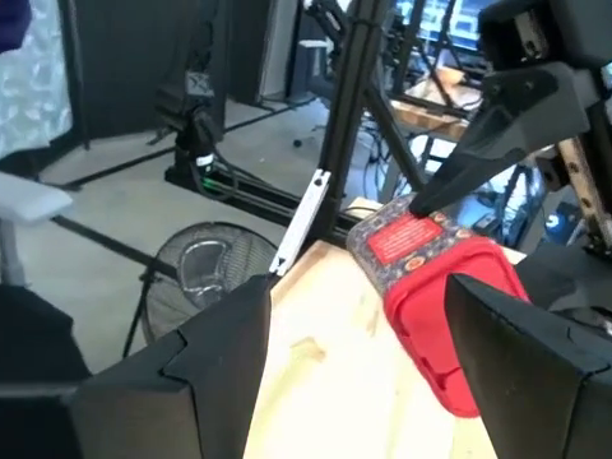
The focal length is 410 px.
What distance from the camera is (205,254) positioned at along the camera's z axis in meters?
1.176

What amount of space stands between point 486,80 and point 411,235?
0.087 meters

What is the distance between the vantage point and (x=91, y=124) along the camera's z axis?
2.758 metres

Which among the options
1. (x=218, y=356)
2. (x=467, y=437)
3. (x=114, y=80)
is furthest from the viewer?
(x=114, y=80)

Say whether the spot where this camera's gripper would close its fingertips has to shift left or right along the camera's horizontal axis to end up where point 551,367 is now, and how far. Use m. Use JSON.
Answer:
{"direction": "right", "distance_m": 0.026}

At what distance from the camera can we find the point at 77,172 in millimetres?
2483

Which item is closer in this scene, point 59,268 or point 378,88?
point 378,88

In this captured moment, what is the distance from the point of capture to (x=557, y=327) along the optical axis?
0.075 m

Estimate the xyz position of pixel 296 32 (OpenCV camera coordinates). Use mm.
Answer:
(-84, -1839, 3849)

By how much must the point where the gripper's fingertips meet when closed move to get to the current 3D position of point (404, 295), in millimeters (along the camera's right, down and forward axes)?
(18, 5, 33)

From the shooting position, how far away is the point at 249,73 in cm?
378.0

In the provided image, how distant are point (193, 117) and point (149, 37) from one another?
268.0cm

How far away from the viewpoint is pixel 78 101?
259.9cm

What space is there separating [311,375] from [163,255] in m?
0.948

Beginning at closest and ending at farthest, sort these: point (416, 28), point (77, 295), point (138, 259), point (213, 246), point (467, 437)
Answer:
point (467, 437) → point (213, 246) → point (416, 28) → point (77, 295) → point (138, 259)

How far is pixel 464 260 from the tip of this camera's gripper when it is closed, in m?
0.049

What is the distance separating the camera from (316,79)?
3.587m

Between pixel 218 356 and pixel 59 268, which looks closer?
pixel 218 356

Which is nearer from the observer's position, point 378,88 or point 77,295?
point 378,88

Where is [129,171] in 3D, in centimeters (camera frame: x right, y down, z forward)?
(-109.0, -36.1, 261.7)

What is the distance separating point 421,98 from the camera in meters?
1.656

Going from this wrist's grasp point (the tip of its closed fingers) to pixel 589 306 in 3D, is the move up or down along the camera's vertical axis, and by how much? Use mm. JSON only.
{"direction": "down", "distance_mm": 20}

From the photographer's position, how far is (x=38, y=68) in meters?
2.208

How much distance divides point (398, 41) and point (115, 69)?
199.0 centimetres

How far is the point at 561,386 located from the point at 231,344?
0.187 feet

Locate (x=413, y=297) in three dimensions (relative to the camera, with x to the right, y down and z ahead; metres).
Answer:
(0.037, 0.023, 0.140)

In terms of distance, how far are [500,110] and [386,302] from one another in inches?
4.37
